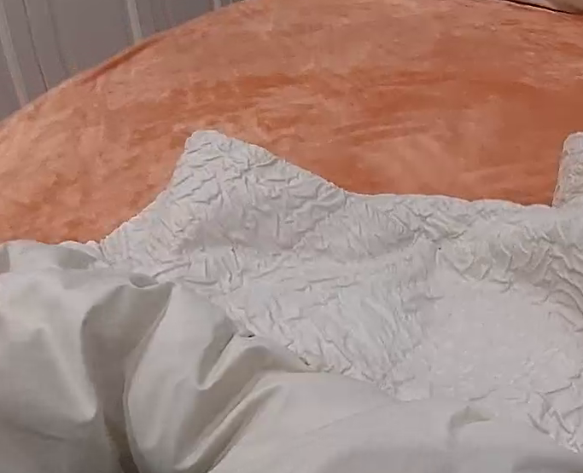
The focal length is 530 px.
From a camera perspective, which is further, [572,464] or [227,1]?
[227,1]

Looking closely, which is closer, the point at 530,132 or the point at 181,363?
the point at 181,363

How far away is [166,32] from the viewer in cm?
64.3

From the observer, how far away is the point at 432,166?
0.29m

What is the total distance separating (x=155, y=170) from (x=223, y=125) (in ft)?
0.22

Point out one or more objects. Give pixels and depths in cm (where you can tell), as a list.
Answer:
- orange bedspread [377, 93]: 38.9 cm
- large white padded coat [548, 298]

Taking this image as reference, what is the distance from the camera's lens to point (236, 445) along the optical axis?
0.355 feet

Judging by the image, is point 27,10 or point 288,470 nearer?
point 288,470

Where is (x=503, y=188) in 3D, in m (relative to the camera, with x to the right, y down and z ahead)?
(0.112, -0.029, 0.269)

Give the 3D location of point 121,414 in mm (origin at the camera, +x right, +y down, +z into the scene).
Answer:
(-42, 40, 116)

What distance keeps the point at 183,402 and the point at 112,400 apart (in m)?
0.02

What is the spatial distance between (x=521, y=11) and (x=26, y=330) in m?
0.74

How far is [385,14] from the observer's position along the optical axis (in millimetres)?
625

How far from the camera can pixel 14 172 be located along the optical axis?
13.74 inches

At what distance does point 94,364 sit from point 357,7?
0.66m

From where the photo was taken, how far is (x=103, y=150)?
1.150 feet

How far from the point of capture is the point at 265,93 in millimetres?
405

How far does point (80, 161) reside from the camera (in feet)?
1.12
